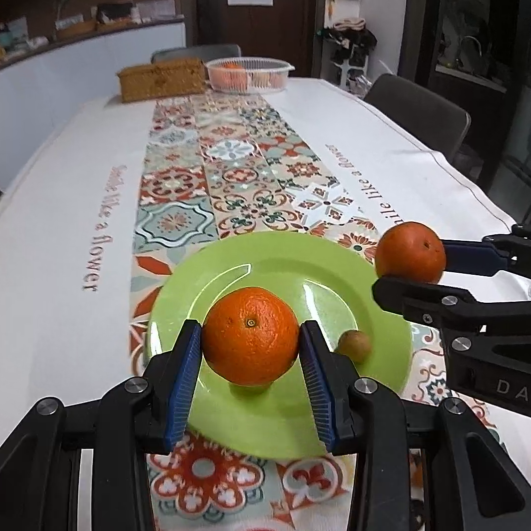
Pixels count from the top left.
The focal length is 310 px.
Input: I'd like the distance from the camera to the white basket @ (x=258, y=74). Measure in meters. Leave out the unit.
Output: 0.771
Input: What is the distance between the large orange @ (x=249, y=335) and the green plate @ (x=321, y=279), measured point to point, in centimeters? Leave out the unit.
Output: 19.7
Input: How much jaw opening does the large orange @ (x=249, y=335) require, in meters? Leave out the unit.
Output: 0.036
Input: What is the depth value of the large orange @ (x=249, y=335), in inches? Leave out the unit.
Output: 4.1
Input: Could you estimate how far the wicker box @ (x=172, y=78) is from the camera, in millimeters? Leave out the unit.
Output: 755
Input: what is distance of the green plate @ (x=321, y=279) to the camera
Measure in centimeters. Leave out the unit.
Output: 28.9
